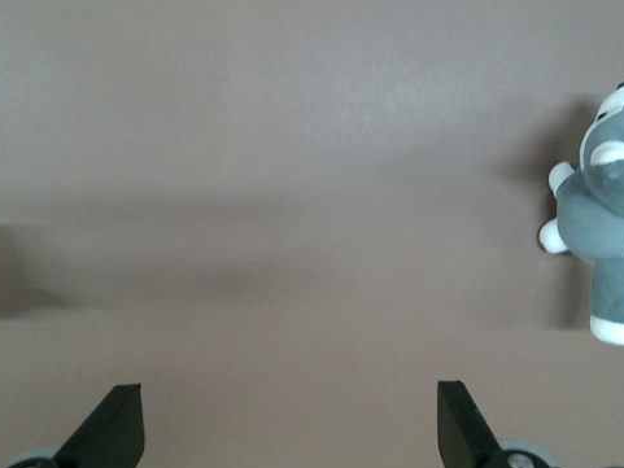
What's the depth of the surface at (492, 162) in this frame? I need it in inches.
It's about 23.8 in away.
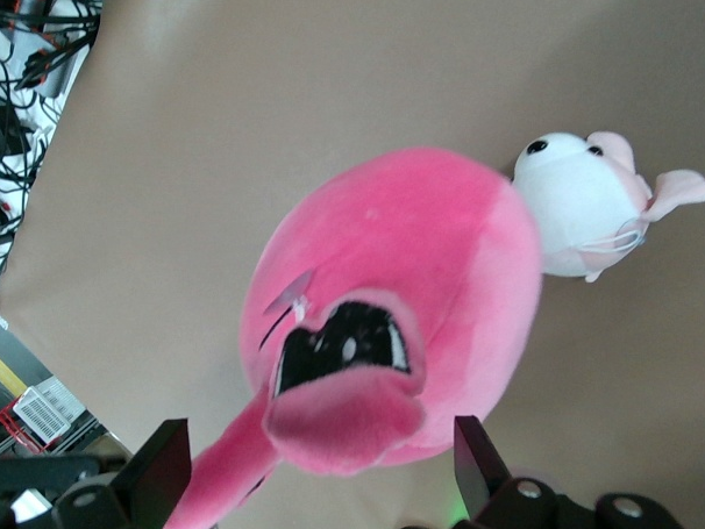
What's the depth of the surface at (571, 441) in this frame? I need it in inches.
It's about 23.6 in away.
